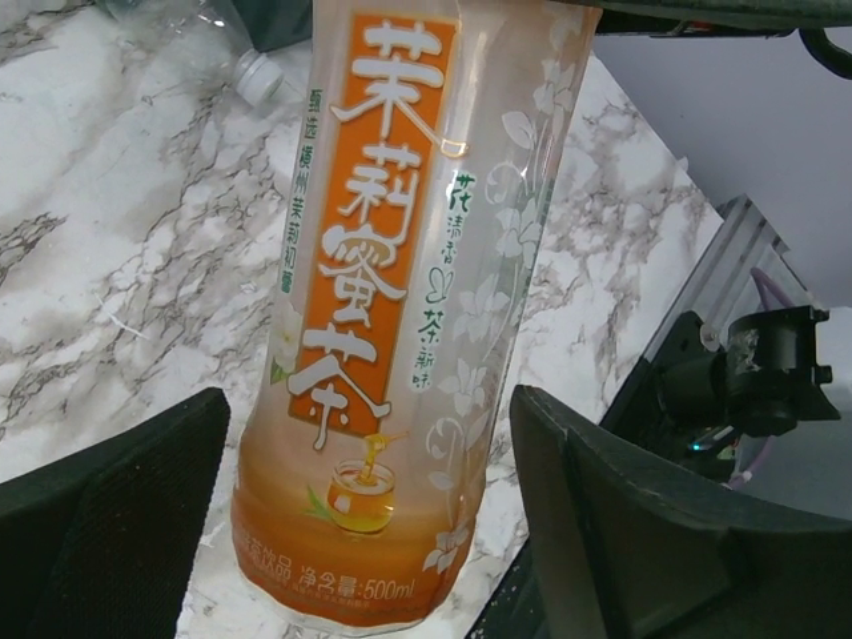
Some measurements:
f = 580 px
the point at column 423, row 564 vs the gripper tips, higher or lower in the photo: lower
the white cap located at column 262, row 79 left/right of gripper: left
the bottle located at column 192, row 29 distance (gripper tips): 38.5 cm
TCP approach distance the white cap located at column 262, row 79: 29.8 cm
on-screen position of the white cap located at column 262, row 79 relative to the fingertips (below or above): above
